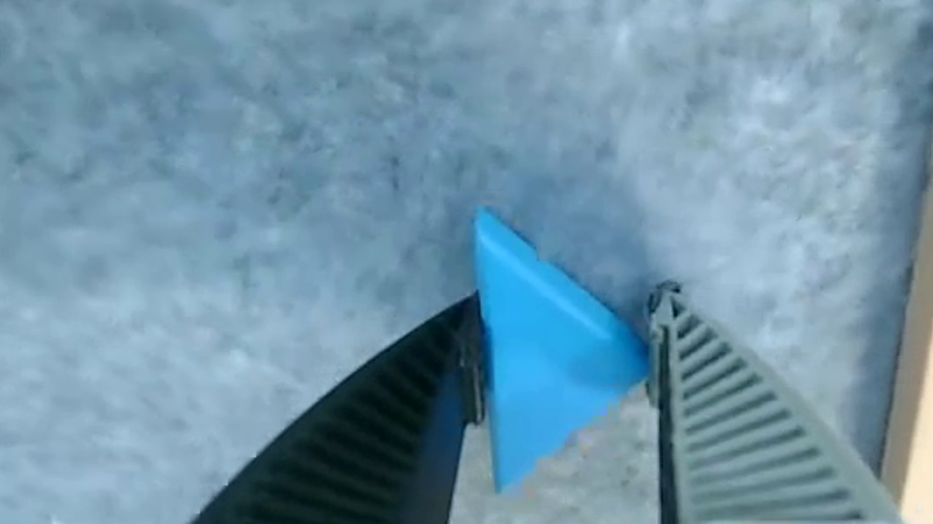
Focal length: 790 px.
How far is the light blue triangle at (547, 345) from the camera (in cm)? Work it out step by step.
Real span ≈ 2.2 cm
Edges: (486, 350), (637, 338)
Span in pixels = √((637 - 486)² + (350 - 338)²) = 151 px
Distance from the camera = focal length · real span / span in pixels = 790 · 2.2 / 151 = 11.5 cm
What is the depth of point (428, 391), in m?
0.104
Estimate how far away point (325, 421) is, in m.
0.097
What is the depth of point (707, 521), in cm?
8.0
